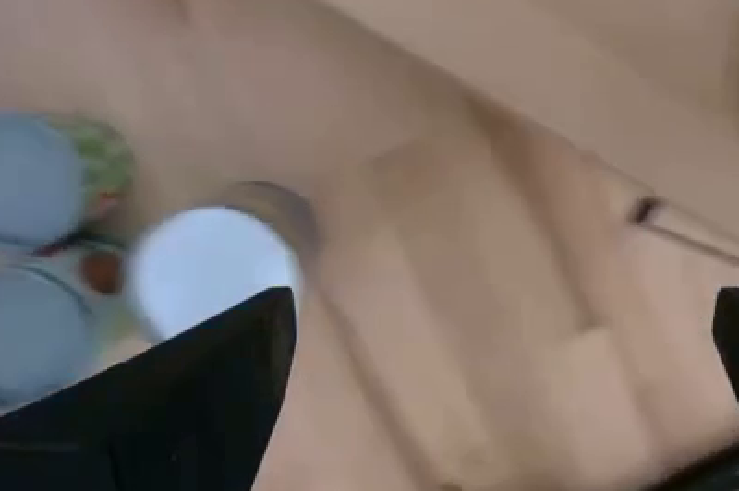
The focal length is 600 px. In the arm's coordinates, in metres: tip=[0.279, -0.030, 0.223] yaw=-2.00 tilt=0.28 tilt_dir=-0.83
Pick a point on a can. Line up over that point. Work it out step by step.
Can: pixel (28, 168)
Spot straight below the gripper: (431, 196)
Gap right in the picture: about -0.181 m
Gap up in the picture: about 0.019 m
Picture right, in the arm's axes = (cos(yaw), sin(yaw)) = (cos(-2.00), sin(-2.00)) = (-0.416, -0.909)
Picture up, in the arm's axes = (-sin(yaw), cos(yaw)) = (0.909, -0.416)
Move = gap right * picture right + gap up * picture up = -0.181 * (-0.416, -0.909) + 0.019 * (0.909, -0.416) = (0.093, 0.157) m
Goal = tip + move = (0.279, -0.030) + (0.093, 0.157) = (0.372, 0.127) m
Length of the move = sqrt(0.093^2 + 0.157^2) = 0.182 m
Lined up before moving (within 0.02 m)? 0.182 >= 0.02, so no
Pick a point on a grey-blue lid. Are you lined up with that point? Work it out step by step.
Grey-blue lid: pixel (8, 331)
Spot straight below the gripper: (431, 196)
Gap right in the picture: about -0.179 m
Gap up in the picture: about -0.047 m
Picture right, in the arm's axes = (cos(yaw), sin(yaw)) = (cos(-2.00), sin(-2.00)) = (-0.416, -0.909)
Picture up, in the arm's axes = (-sin(yaw), cos(yaw)) = (0.909, -0.416)
Move = gap right * picture right + gap up * picture up = -0.179 * (-0.416, -0.909) + (-0.047) * (0.909, -0.416) = (0.032, 0.182) m
Goal = tip + move = (0.279, -0.030) + (0.032, 0.182) = (0.311, 0.152) m
Length of the move = sqrt(0.032^2 + 0.182^2) = 0.185 m
Lined up (within 0.02 m)? 0.185 >= 0.02, so no
